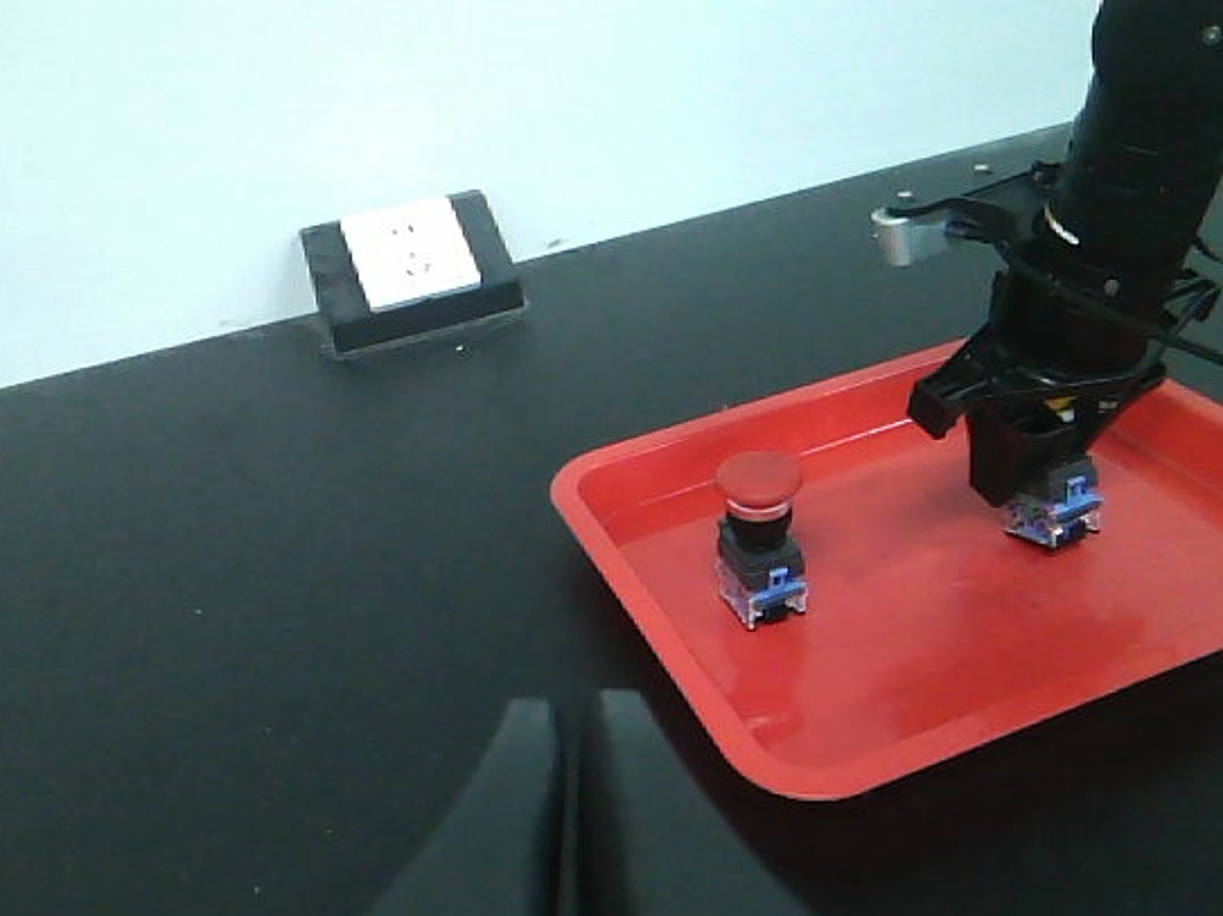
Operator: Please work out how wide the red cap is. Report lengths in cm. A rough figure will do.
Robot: About 3 cm.
